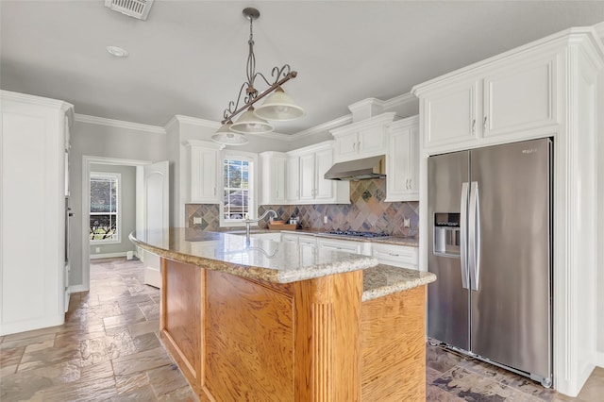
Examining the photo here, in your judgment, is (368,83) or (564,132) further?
(368,83)

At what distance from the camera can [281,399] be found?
1.22 m

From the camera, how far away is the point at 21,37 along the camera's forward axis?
104 inches

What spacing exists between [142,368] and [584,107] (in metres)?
3.94

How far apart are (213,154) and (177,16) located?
2.74 metres

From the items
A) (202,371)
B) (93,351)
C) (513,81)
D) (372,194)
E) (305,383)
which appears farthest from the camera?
(372,194)

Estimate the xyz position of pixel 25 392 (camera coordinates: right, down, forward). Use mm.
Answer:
(-1920, 1329, 2133)

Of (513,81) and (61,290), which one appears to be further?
(61,290)

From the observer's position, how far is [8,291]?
10.3 feet

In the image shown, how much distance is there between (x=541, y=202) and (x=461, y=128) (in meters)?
0.85

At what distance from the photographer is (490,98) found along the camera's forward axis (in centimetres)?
244

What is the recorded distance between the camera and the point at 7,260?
312cm

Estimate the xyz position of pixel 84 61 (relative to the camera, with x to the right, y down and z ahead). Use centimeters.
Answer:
(-218, -139, 307)

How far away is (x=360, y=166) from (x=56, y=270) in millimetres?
3711

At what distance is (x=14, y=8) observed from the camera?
2.26 m

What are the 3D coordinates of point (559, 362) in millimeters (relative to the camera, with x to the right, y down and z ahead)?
(1744, 1098, 2080)

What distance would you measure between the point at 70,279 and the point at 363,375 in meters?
5.01

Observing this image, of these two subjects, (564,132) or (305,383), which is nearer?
(305,383)

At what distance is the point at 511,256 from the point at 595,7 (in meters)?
1.87

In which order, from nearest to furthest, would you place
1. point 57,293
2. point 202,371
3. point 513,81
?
point 202,371 < point 513,81 < point 57,293

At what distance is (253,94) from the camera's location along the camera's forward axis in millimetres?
2309

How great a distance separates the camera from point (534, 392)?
6.93 feet

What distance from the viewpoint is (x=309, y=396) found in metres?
1.03
